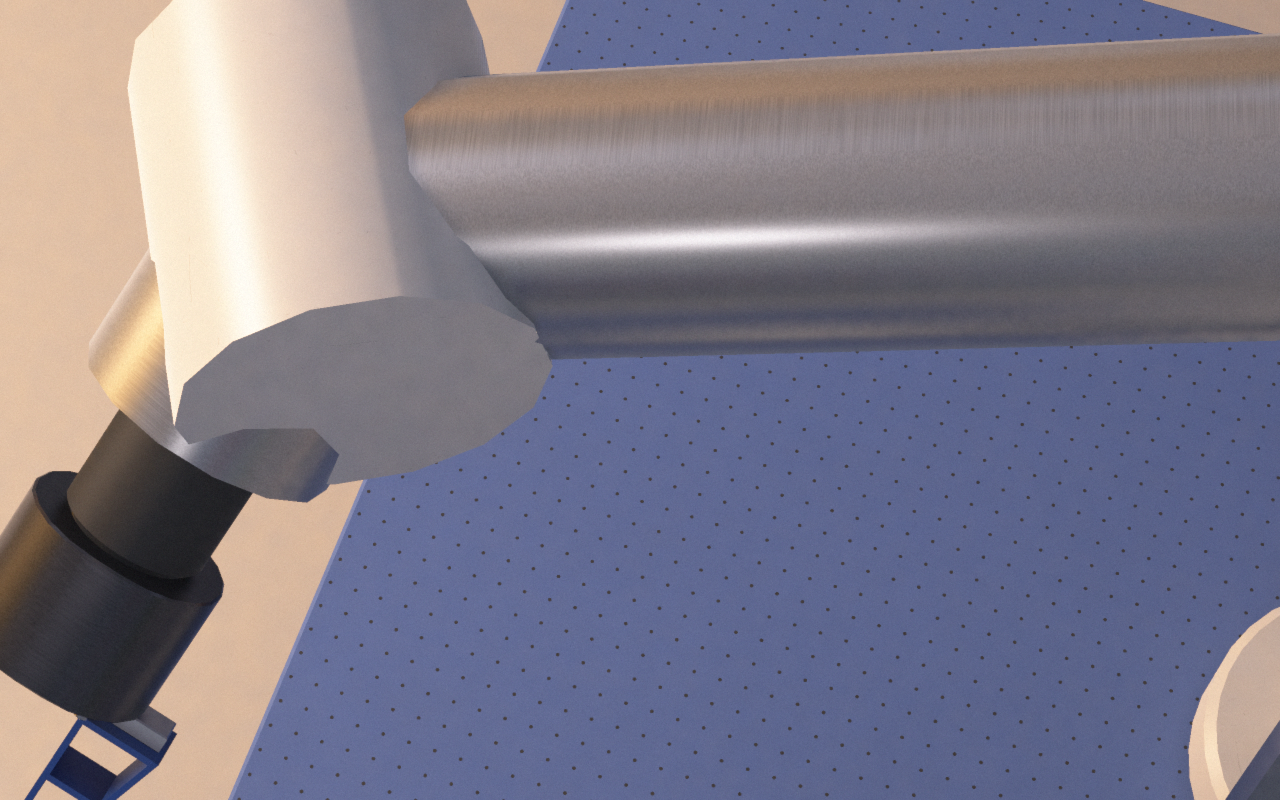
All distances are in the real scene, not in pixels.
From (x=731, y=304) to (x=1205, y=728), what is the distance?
1.323 feet

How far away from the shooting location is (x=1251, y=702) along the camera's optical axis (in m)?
1.016

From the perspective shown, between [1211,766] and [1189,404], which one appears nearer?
[1211,766]

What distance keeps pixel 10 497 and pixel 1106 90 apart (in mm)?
1378

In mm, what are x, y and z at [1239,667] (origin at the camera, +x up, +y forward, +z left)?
(-104, 1023, -234)

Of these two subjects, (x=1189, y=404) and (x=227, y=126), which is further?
(x=1189, y=404)

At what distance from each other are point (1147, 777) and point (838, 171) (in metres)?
0.442

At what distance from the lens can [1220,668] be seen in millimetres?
1026

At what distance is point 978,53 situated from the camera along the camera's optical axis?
0.692 m

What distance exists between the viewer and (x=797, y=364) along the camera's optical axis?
44.09 inches

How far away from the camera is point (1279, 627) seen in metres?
1.032

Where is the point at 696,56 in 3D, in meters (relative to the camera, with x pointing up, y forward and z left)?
(0.156, 1.193, -0.026)

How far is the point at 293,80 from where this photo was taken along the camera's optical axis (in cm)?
71.2

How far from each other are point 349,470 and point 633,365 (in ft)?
1.196

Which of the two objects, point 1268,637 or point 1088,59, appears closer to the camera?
point 1088,59

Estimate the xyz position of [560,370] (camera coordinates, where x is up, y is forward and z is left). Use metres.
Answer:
(0.013, 1.115, 0.034)

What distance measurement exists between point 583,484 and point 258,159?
40.7 cm

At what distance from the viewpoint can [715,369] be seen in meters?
1.117

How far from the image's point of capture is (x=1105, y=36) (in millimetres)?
1205

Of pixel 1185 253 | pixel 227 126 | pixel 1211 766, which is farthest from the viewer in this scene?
pixel 1211 766

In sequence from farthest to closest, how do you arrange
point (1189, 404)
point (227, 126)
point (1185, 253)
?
point (1189, 404)
point (227, 126)
point (1185, 253)

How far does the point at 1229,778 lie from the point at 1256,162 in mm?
409

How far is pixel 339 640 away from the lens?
105.4 cm
